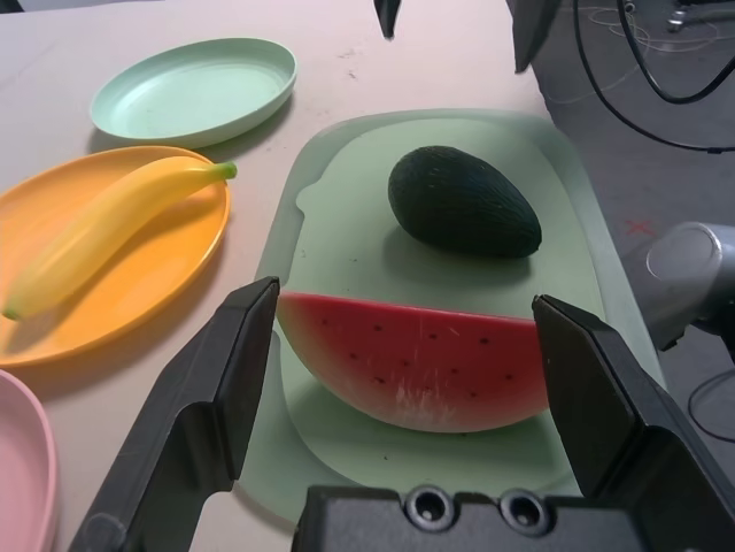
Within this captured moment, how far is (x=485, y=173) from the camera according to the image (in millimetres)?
230

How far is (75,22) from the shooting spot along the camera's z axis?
0.672m

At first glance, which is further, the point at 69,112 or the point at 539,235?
the point at 69,112

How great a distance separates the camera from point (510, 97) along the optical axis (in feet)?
1.248

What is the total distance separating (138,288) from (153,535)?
22.3 cm

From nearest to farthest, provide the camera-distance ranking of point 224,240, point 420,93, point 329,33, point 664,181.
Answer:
point 224,240 → point 420,93 → point 329,33 → point 664,181

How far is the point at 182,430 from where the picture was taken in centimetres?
7.6

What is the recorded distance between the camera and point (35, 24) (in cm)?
68.6

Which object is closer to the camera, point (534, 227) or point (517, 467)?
point (517, 467)

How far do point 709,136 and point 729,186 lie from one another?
29.3 cm

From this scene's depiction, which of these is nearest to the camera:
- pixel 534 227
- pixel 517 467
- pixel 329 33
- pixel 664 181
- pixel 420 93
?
pixel 517 467

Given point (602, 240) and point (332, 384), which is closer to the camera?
point (332, 384)

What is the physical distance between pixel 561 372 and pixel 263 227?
226 mm

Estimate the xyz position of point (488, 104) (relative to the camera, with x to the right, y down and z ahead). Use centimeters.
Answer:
(10.1, -14.6, 37.7)

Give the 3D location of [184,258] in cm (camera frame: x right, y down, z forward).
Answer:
(-11.1, -1.3, 27.4)

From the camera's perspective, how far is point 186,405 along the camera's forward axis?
0.251 ft

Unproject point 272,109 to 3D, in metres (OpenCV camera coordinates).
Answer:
(-0.081, -0.145, 0.389)

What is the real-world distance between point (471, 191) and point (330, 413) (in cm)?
12.5

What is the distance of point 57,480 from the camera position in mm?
172

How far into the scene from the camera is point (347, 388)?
0.582ft

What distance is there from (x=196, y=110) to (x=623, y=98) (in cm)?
200.8

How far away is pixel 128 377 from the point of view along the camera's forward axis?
0.223 metres

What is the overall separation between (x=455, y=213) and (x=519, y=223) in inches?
1.30
